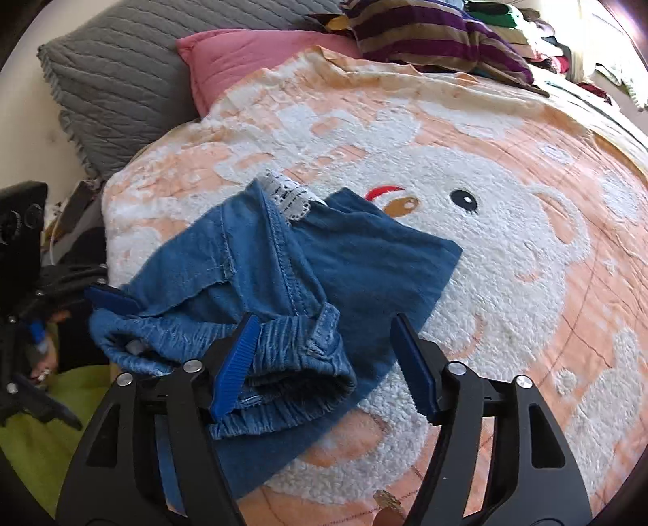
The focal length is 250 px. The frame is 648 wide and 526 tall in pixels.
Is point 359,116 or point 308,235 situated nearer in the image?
point 308,235

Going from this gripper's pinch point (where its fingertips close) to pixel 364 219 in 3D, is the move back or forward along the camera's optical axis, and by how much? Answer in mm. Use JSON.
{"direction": "forward", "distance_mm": 32}

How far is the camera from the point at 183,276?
0.486ft

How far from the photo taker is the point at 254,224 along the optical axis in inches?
6.66

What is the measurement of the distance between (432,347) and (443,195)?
0.170m

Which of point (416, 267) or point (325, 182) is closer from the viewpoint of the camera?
point (416, 267)

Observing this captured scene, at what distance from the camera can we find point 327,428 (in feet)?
0.343

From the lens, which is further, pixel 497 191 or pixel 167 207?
pixel 167 207

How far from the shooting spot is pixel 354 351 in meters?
0.120

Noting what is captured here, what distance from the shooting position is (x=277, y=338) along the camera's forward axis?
110 mm

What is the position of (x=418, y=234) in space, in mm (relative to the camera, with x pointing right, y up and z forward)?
(59, 15, 147)

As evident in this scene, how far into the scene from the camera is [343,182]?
0.811ft

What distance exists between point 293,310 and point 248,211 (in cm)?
8.6

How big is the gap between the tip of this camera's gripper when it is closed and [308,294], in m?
0.022

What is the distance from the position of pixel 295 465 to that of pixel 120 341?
0.134m

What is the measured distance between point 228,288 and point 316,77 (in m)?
0.549

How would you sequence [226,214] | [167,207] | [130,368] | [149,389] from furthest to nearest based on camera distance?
1. [167,207]
2. [226,214]
3. [130,368]
4. [149,389]

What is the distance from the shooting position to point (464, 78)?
0.376 meters

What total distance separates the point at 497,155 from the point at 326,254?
0.841 feet

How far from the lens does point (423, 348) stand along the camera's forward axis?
0.083 metres

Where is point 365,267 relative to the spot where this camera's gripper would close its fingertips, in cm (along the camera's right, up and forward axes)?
(2.3, 3.1, 1.5)

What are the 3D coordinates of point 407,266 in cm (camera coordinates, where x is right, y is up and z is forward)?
(4.8, -0.4, 13.7)

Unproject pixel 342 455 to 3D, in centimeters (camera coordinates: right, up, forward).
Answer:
(1.0, -10.1, 9.8)

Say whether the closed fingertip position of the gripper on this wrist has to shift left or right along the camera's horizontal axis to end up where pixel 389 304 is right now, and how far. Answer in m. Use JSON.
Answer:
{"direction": "right", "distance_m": 0.034}

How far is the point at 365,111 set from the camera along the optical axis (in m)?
0.359

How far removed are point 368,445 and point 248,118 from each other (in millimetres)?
542

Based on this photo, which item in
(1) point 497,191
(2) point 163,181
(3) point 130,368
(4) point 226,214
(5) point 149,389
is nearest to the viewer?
(5) point 149,389
